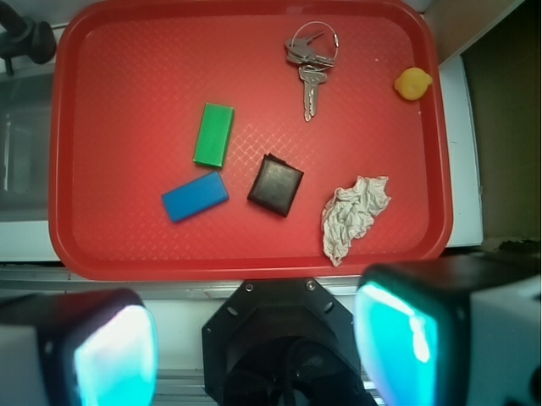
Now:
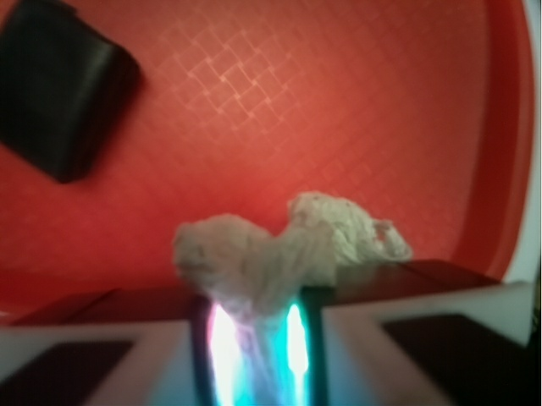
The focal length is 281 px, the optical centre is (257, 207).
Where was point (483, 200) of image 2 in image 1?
[430, 197]
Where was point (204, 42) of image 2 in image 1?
[311, 159]
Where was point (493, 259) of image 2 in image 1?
[441, 221]
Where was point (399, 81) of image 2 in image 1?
[383, 159]
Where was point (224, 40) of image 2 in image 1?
[318, 157]
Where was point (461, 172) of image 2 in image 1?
[418, 188]
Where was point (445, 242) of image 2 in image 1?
[418, 218]
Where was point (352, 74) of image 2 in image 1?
[365, 160]
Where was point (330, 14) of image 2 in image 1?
[353, 141]
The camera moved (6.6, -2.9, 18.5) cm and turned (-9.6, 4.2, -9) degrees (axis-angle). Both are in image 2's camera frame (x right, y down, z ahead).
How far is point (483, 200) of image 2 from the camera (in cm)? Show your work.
Same point in image 1: (430, 197)
Lens distortion: too large to triangulate
Estimated depth ~ 12.1 cm
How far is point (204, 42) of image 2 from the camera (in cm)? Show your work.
Same point in image 1: (311, 159)
Lens distortion: small
With the camera's turn undone = (311, 159) rotated by (9.6, -4.2, 9) degrees = (302, 118)
Disparity in x = 302 - 204 = 98 px
Pixels from centre = 302 - 257 = 45 px
Depth = (focal length * move right - pixels from centre * move ahead) / disparity = (281 * 6.6 - 45 * 18.5) / 98 = (1854.6 - 832.5) / 98 = 1022.1 / 98 = 10.4 cm
